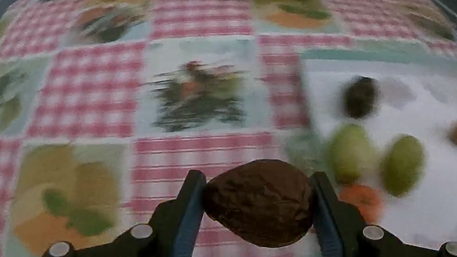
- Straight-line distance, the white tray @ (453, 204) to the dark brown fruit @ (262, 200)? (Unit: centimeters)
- 23.4 cm
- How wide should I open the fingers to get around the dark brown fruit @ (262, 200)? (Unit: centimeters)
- 3.8 cm
